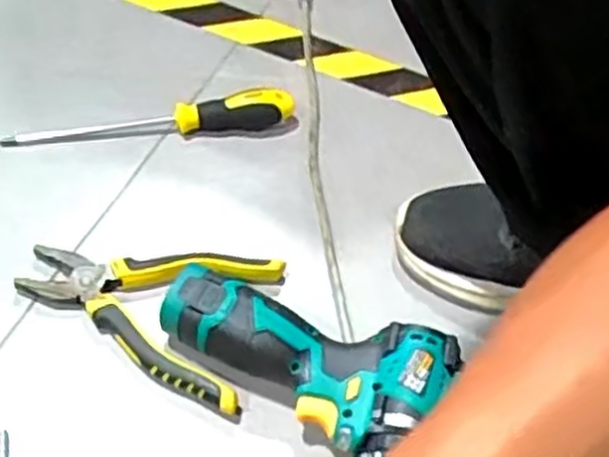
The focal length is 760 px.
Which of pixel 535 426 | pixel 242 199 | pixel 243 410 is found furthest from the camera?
pixel 242 199

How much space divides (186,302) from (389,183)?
0.713 ft

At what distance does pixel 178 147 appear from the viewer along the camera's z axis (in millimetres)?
652

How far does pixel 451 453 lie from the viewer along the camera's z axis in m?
0.263

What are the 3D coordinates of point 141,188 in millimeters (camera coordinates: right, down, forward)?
(-133, -33, 617)

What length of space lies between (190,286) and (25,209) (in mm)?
210

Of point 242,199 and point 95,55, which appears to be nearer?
point 242,199

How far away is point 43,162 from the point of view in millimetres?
630

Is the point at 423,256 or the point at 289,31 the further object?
the point at 289,31

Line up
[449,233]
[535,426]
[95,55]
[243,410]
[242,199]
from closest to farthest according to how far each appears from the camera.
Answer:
[535,426] → [243,410] → [449,233] → [242,199] → [95,55]

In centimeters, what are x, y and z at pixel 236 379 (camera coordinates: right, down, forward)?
(-4.6, 10.1, 51.4)

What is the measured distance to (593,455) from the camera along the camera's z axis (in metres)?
0.257

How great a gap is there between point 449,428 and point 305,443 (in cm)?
25.0

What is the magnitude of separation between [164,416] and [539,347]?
305 mm

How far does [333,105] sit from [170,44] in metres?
0.165

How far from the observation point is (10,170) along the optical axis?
0.622 metres

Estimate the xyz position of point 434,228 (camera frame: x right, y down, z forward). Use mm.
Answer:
(96, 0, 568)

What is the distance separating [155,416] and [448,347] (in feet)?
0.647

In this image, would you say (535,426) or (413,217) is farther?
(413,217)

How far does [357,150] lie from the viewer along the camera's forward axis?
0.661m

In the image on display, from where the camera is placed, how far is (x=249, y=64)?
2.321 feet

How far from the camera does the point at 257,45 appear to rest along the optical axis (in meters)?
0.727

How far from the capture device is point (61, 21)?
729 mm
